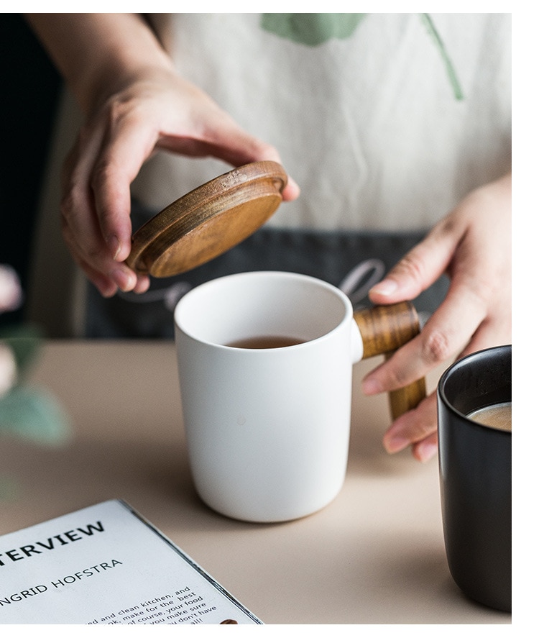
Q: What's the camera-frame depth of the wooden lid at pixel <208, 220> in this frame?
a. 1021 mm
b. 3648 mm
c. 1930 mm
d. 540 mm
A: d
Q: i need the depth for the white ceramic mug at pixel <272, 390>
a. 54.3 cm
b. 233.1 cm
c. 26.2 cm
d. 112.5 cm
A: a
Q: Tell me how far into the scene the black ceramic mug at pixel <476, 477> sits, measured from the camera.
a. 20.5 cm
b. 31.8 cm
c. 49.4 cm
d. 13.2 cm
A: c
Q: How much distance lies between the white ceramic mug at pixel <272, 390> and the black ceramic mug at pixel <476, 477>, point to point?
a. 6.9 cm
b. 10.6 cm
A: b
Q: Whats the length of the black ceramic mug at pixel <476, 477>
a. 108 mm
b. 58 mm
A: a
